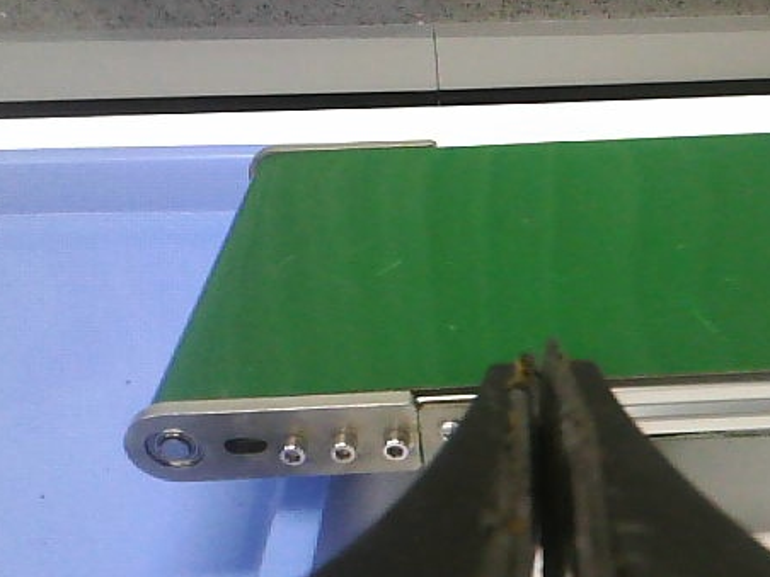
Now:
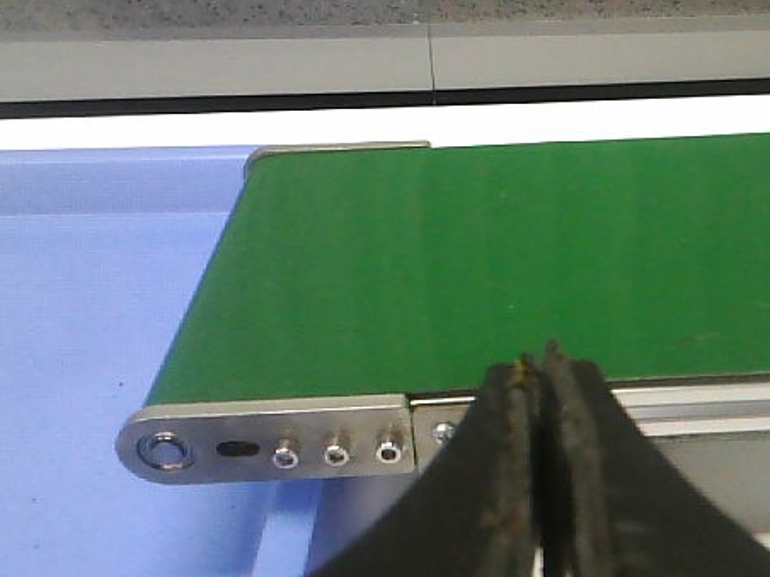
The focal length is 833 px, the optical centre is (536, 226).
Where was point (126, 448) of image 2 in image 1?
[135, 445]
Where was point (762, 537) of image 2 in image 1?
[762, 536]
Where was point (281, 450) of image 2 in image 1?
[289, 447]
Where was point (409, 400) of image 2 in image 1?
[416, 397]
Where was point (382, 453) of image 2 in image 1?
[388, 450]
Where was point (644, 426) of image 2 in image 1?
[644, 424]
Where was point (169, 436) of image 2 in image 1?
[177, 433]
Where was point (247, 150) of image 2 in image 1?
[253, 150]
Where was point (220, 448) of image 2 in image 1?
[228, 445]
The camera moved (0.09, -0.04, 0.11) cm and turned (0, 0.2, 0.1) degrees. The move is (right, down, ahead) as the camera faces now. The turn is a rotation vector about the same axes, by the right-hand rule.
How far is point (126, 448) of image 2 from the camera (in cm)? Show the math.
Same point in image 1: (135, 445)
Lens distortion: small
Without the rotation = (135, 445) rotated by (0, -0.2, -0.1) degrees = (132, 446)
Disparity in x = 132 − 126 = 6 px, too small to triangulate
Estimated depth ≈ 23.8 cm
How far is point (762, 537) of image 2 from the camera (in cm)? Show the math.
Same point in image 1: (762, 536)
Lens distortion: small
Without the rotation = (762, 536) rotated by (0, -0.2, -0.1) degrees = (759, 535)
Disparity in x = 759 − 762 = -3 px, too small to triangulate
Estimated depth ≈ 28.6 cm
